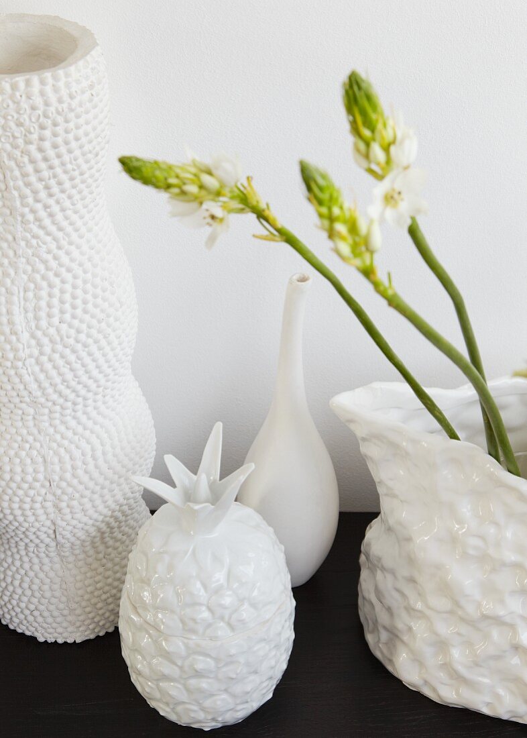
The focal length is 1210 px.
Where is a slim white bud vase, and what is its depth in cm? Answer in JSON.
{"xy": [294, 457], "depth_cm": 75.5}
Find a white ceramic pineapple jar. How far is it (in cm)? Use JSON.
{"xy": [205, 600], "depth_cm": 66.1}
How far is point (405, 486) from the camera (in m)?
0.69
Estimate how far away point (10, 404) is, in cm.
68.8
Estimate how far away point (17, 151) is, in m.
0.62
